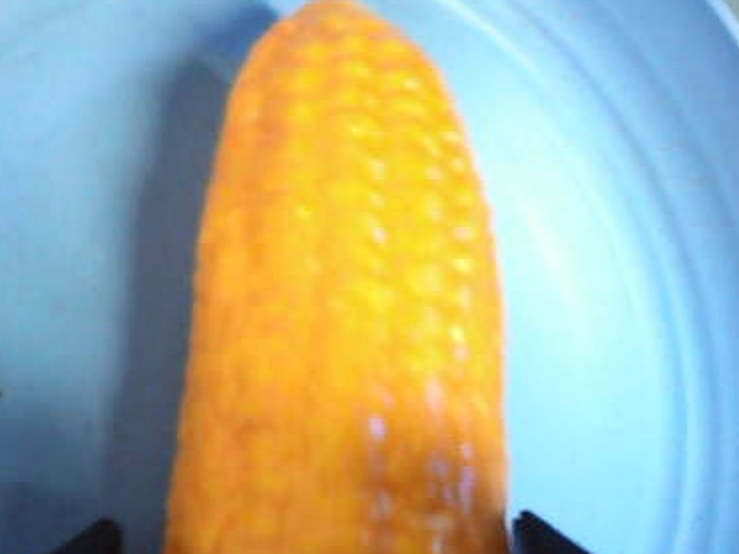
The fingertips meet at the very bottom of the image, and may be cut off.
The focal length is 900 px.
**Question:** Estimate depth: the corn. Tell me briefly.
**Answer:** Roughly 11.1 cm from the viewpoint.

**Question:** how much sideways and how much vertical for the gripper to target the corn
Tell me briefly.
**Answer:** 0.1 cm to the right and 2.3 cm up.

